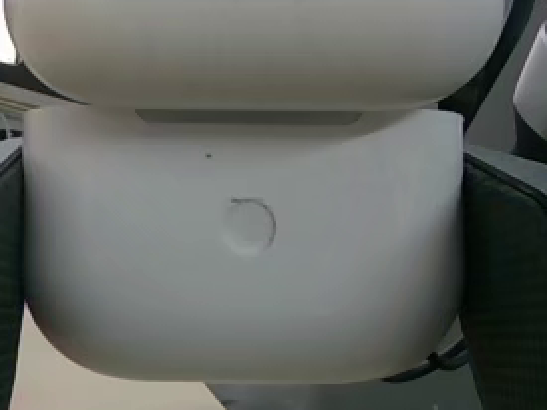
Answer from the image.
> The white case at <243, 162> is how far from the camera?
About 8.7 cm.
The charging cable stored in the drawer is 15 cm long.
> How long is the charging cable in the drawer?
The charging cable in the drawer is 15 cm long.
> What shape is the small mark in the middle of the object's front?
A circle
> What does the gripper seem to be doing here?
It seems to be holding or closing in on a smooth, rounded case with its lid open.
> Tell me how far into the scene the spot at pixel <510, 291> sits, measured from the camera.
About 8.4 cm.
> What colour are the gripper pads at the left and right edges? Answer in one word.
Black
